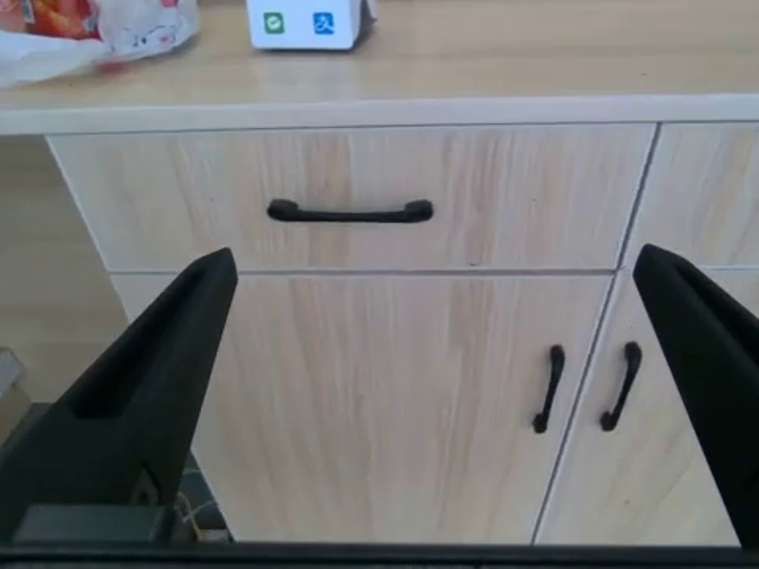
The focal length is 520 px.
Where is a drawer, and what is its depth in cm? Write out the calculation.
Position in the image: (527, 187)
Endpoints: (79, 203), (634, 196)
Apparent size = √((634 - 79)² + (203 - 196)²) = 555 px
True size ≈ 47.0 cm
Distance = focal length × true size / apparent size = 520 × 47.0 / 555 = 44.0 cm
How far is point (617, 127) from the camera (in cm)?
39.8
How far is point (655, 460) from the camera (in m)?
0.705
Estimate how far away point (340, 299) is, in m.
0.509
